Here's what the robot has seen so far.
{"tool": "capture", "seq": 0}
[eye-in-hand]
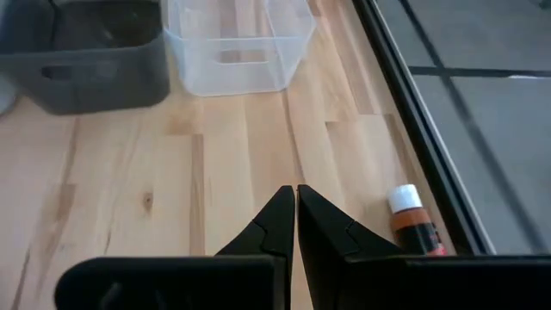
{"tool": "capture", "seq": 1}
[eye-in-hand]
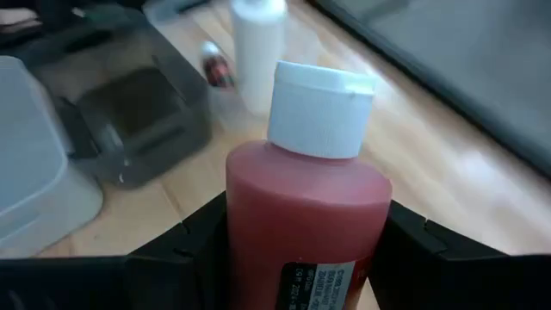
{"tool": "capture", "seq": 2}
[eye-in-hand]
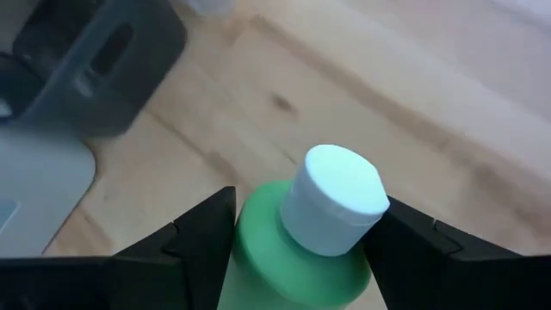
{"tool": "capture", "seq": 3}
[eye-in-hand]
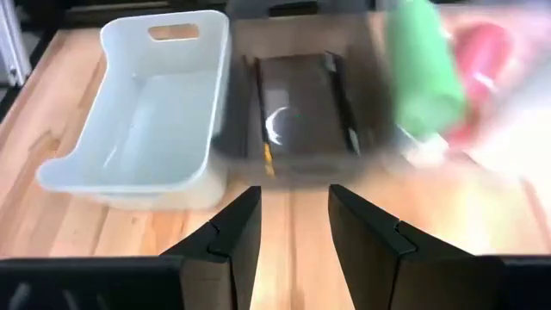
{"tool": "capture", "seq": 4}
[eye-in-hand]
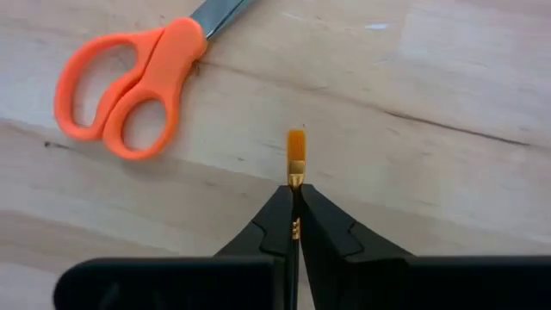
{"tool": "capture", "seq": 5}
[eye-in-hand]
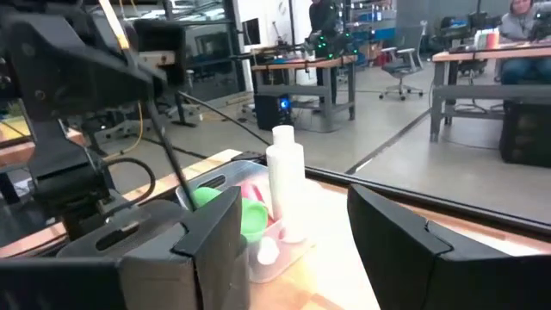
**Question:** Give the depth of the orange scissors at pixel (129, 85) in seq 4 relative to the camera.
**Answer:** ~0.13 m

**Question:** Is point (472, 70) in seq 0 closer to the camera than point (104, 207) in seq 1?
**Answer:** nope

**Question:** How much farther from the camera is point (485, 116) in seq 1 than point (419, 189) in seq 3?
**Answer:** 0.09 m

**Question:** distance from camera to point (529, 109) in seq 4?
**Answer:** ~0.12 m

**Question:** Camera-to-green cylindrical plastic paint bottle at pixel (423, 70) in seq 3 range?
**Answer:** ~0.21 m

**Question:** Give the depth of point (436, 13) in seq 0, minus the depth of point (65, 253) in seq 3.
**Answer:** 1.72 m

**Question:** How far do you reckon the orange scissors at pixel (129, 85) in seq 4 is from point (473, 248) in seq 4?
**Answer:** ~0.17 m

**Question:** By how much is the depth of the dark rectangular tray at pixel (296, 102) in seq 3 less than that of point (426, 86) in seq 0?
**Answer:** 1.27 m

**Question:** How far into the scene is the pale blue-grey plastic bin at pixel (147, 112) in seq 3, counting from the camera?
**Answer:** ~0.34 m

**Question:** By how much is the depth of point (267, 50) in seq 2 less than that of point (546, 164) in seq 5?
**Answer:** 1.87 m

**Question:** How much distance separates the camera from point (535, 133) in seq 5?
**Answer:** ~2.07 m

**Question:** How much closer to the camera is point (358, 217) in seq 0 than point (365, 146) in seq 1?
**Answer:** 0.08 m

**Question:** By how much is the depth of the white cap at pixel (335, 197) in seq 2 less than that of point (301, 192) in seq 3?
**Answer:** 0.20 m

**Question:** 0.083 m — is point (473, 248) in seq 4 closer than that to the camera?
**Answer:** nope

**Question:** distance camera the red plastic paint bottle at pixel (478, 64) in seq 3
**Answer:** ~0.26 m

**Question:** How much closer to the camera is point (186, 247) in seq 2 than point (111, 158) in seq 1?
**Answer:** 0.18 m

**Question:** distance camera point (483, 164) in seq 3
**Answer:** ~0.25 m

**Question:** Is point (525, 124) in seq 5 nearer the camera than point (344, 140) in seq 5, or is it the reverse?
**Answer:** point (525, 124) in seq 5

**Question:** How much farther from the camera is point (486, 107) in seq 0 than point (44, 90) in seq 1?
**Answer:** 1.29 m

